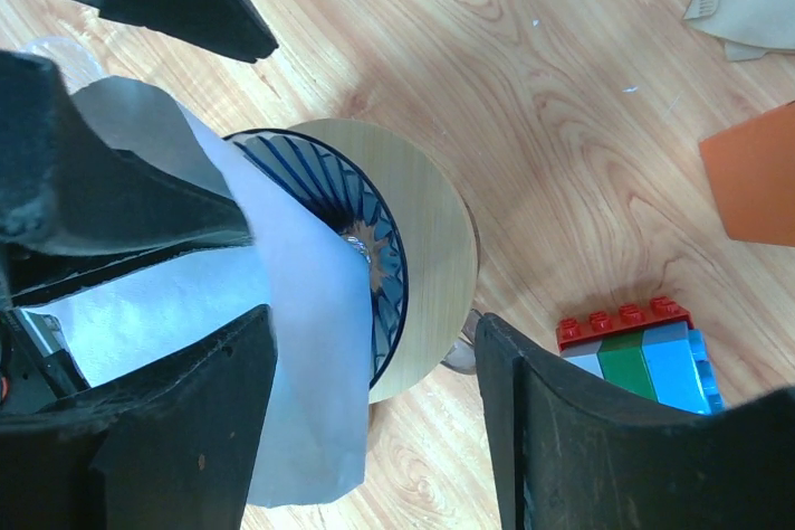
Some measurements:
- the orange filter box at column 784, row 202 offset from the jaw tips along pointing direction: 4.9 cm.
- the round wooden collar left-right offset from the fingertips: 1.7 cm right.
- the round wooden collar approach depth from the gripper tips: 5.5 cm.
- the orange filter box left-right relation to gripper: Right.
